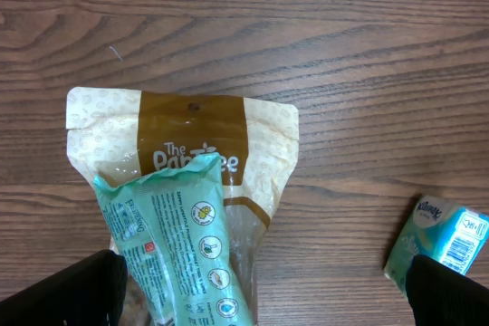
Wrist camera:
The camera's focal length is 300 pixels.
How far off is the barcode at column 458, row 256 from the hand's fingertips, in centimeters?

It's 16.3 cm.

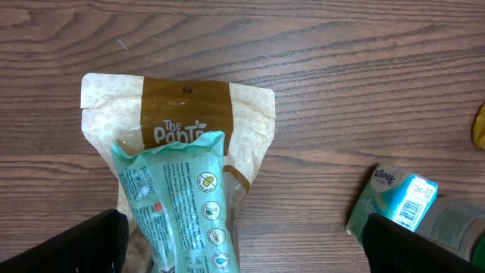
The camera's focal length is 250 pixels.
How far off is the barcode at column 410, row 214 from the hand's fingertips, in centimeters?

It's 16.4 cm.

